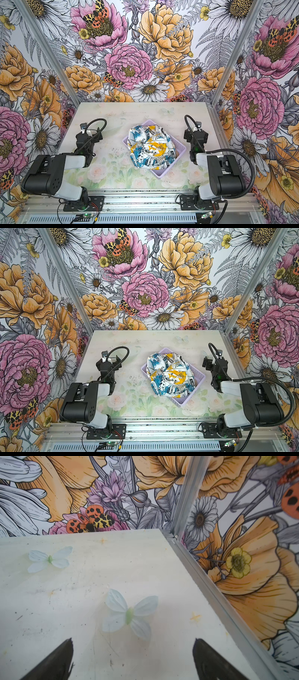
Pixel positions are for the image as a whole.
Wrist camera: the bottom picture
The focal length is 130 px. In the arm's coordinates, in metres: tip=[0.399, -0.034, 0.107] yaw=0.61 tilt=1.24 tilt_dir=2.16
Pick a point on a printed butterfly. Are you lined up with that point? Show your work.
Printed butterfly: at (129, 614)
Where the gripper would land, going straight down: (128, 673)
Offset right in the image ≈ 0.000 m
Offset up in the image ≈ 0.080 m
Image right, in the arm's axes = (cos(yaw), sin(yaw)) = (cos(0.61), sin(0.61)) = (0.820, 0.573)
Image up, in the arm's axes = (-sin(yaw), cos(yaw)) = (-0.573, 0.820)
Move = offset right × image right + offset up × image up = 0.000 × (0.820, 0.573) + 0.080 × (-0.573, 0.820) = (-0.046, 0.066) m
Target = tip + move = (0.399, -0.034) + (-0.046, 0.066) = (0.353, 0.032) m
Distance to move = √((-0.046)² + 0.066²) = 0.080 m
Lined up (within 0.02 m)? 0.080 ≥ 0.02, so no
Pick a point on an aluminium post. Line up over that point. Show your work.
Aluminium post: at (184, 494)
Where the gripper would land, going straight down: (128, 673)
Offset right in the image ≈ 0.169 m
Offset up in the image ≈ 0.413 m
Image right, in the arm's axes = (cos(yaw), sin(yaw)) = (cos(0.61), sin(0.61)) = (0.820, 0.573)
Image up, in the arm's axes = (-sin(yaw), cos(yaw)) = (-0.573, 0.820)
Move = offset right × image right + offset up × image up = 0.169 × (0.820, 0.573) + 0.413 × (-0.573, 0.820) = (-0.098, 0.435) m
Target = tip + move = (0.399, -0.034) + (-0.098, 0.435) = (0.301, 0.401) m
Distance to move = √((-0.098)² + 0.435²) = 0.446 m
Lined up already (within 0.02 m)? 0.446 ≥ 0.02, so no
